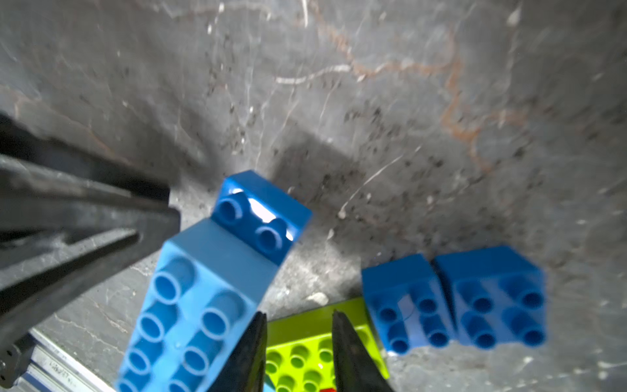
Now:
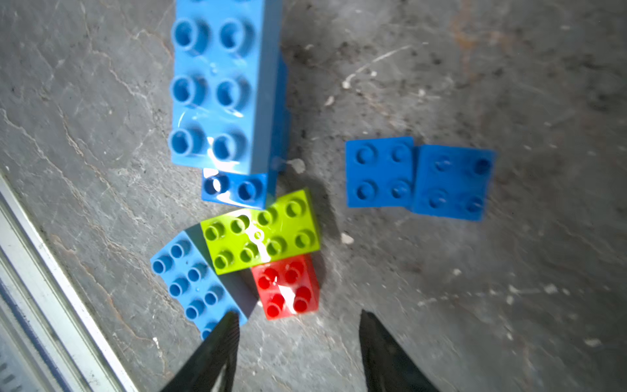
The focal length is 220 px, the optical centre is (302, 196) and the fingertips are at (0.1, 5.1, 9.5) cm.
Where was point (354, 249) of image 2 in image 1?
[406, 359]
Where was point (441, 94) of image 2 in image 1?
[454, 195]
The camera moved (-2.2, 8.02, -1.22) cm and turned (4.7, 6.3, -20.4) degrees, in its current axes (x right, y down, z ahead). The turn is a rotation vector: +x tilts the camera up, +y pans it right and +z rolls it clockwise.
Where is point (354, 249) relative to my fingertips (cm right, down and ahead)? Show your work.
Same point in image 1: (406, 359)
Lens distortion: small
Without the rotation = (406, 359) rotated by (-4.7, -6.3, 20.4) degrees = (317, 406)
Disparity in y = 406 - 249 = 157 px
Pixels from centre = 406 - 196 = 210 px
Depth = (focal length * move down - pixels from centre * move ahead) / disparity = (220 * 8.02 - 210 * (-1.22)) / 157 = (1764.4 - (-256.2)) / 157 = 2020.6 / 157 = 12.9 cm
Right of the camera ~ 3.1 cm
Down from the camera ~ 2.9 cm
From the fingertips = (right, down, depth) - fingertips = (3.1, 2.9, 12.9) - (0.1, 5.1, 9.5) = (3.0, -2.2, 3.4) cm
Between the fingers? no
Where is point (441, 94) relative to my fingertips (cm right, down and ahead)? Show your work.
Same point in image 1: (454, 195)
Lens distortion: small
Without the rotation = (454, 195) rotated by (-4.7, -6.3, 20.4) degrees = (411, 258)
Disparity in y = 258 - 94 = 164 px
Pixels from centre = 258 - 196 = 62 px
Depth = (focal length * move down - pixels from centre * move ahead) / disparity = (220 * 8.02 - 62 * (-1.22)) / 164 = (1764.4 - (-75.64)) / 164 = 1840.04 / 164 = 11.2 cm
Right of the camera ~ 7.1 cm
Down from the camera ~ -4.9 cm
From the fingertips = (right, down, depth) - fingertips = (7.1, -4.9, 11.2) - (0.1, 5.1, 9.5) = (7.0, -10.0, 1.7) cm
Between the fingers? no
